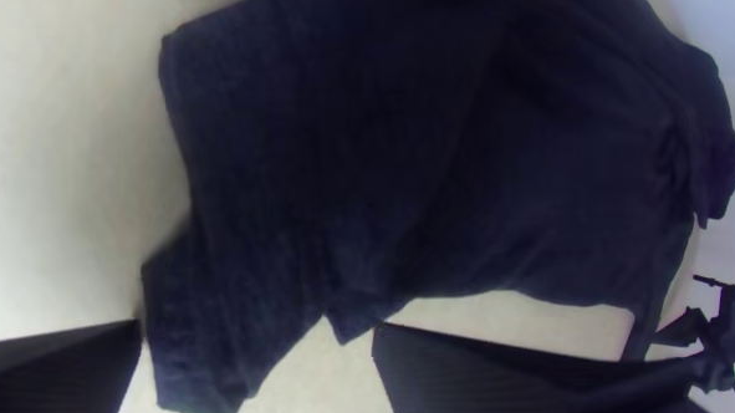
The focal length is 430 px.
depth from camera for the point at 55,116
(Unit: centimeters) -> 8.5 cm
Where along the depth axis is the point at 577,240, counting from the camera (centimeters)? -> 22.2 cm
From where the camera stands, is the point at 391,361 or the point at 394,304 closer? -> the point at 391,361
Depth of the point at 265,300 from the viewer (centimeters)? -> 11.6 cm
